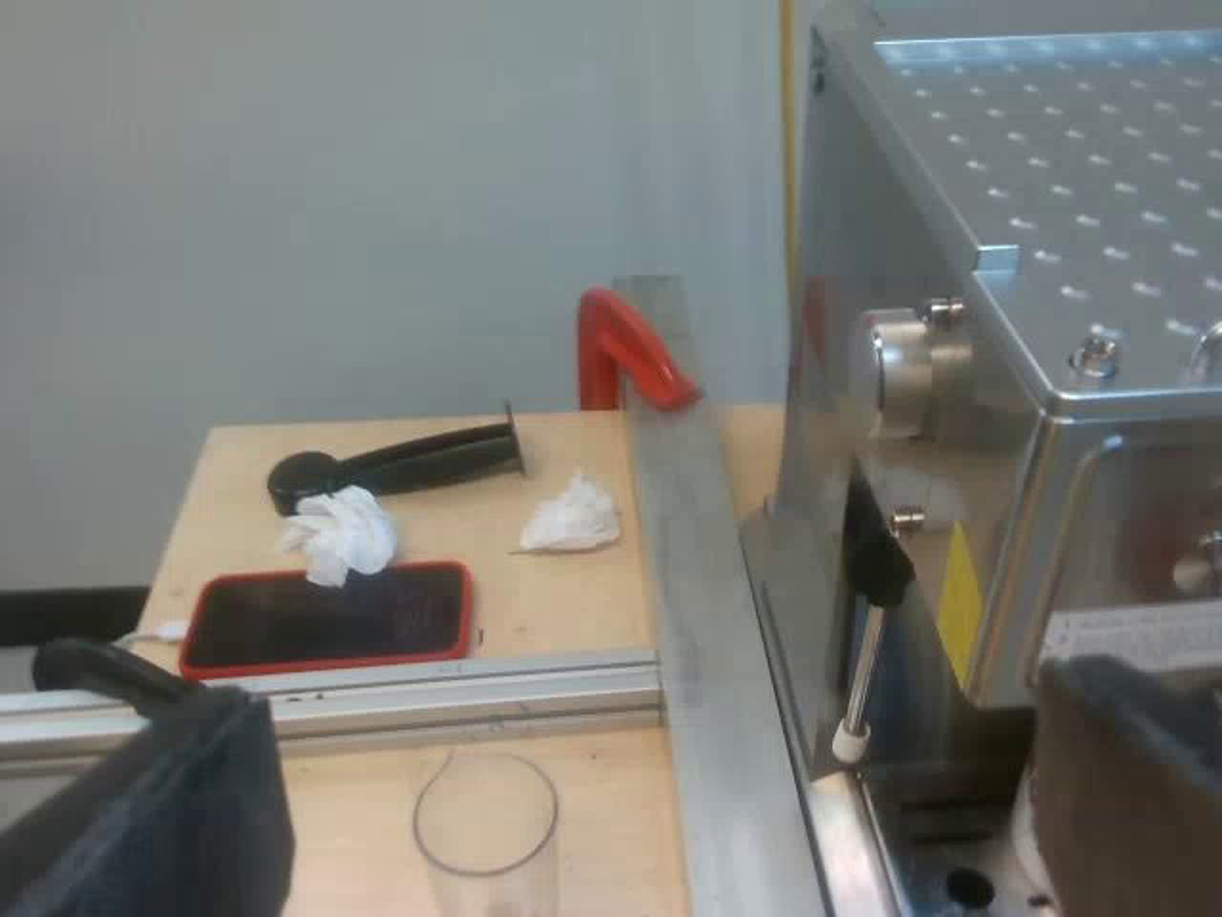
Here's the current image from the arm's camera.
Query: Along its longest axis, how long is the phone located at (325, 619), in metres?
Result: 0.150m or so.
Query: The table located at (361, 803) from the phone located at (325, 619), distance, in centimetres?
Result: roughly 11.4cm
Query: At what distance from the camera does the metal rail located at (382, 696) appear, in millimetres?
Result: About 568mm.
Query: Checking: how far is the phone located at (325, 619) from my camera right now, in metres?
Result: Looks like 0.625m.
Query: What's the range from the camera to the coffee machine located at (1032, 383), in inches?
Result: About 9.9in from the camera.
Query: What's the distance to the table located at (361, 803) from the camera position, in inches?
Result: Its depth is about 21.7in.
